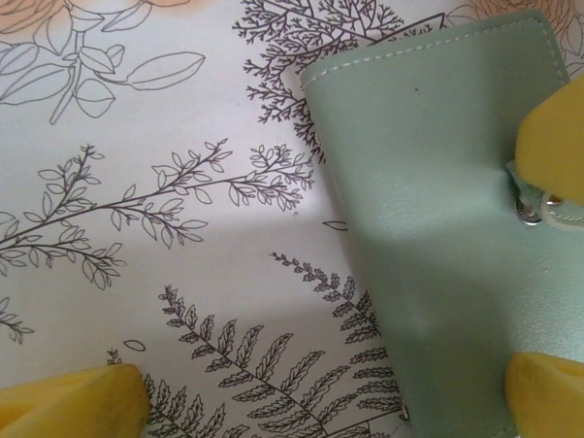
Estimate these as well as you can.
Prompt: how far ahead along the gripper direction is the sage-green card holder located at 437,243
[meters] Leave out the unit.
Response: 0.014

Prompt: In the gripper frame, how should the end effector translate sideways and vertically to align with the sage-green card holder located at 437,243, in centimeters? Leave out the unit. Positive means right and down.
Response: 2.9, -2.9

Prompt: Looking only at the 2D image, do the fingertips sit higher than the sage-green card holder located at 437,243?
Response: no

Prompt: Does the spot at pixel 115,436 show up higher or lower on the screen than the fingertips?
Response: lower

